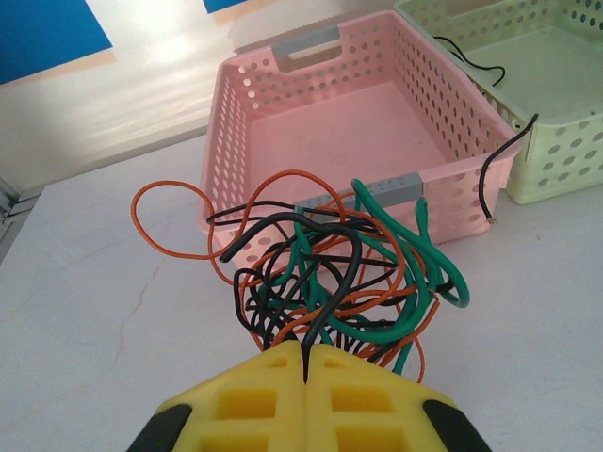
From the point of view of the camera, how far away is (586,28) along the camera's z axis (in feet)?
1.348

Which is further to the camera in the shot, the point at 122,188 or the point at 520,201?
the point at 122,188

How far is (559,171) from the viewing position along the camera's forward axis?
0.857ft

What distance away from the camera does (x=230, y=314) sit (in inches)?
11.34

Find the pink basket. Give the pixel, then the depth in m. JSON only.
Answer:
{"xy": [462, 184], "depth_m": 0.230}

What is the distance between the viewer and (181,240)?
36.3 centimetres

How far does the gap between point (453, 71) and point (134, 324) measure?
33.0cm

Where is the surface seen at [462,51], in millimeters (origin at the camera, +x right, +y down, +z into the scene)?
(202, -220, 463)

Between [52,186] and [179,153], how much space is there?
193 mm

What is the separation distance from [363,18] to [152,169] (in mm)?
313

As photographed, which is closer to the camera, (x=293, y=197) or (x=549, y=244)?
(x=549, y=244)

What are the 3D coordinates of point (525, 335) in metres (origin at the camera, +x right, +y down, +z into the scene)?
(0.135, 0.067, 0.222)

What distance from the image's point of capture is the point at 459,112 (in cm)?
29.2

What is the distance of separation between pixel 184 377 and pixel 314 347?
8.25 inches

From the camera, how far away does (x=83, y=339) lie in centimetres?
30.9

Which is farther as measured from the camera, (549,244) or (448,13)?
(448,13)

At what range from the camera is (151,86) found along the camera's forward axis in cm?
48.4

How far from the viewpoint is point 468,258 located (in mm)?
269
